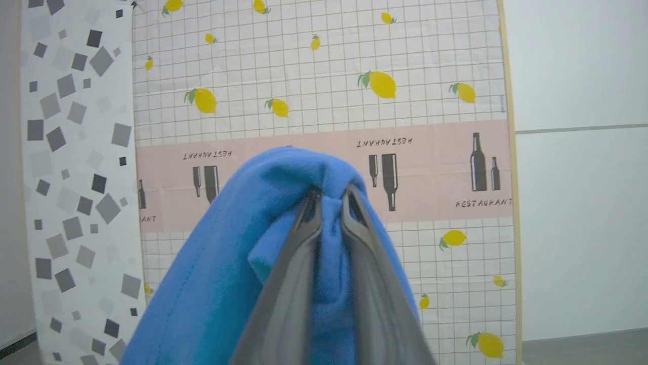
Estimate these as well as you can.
the surface at (411, 113) / the surface at (398, 73) distance: 13 centimeters
the surface at (147, 83) z distance from camera: 85 centimeters
camera-to-surface at (411, 113) distance: 78 centimeters
the surface at (225, 144) camera depth: 83 centimeters
range to the surface at (475, 263): 76 centimeters
dist the surface at (475, 263) to the surface at (174, 158): 104 centimeters
camera range to the surface at (136, 168): 86 centimeters
